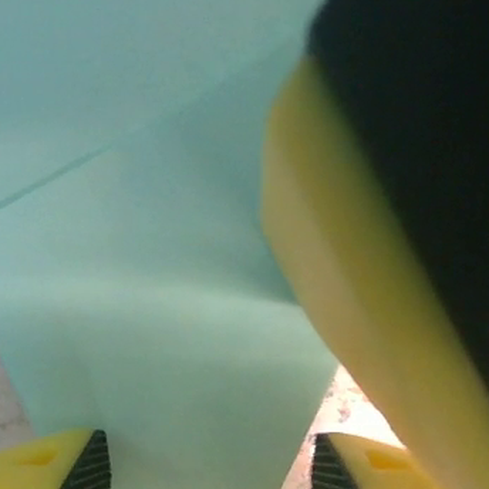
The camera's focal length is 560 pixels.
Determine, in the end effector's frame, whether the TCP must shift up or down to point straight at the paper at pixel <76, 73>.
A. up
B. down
A
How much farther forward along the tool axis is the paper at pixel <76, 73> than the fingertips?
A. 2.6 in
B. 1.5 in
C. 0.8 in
B
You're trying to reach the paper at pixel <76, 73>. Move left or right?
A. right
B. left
B
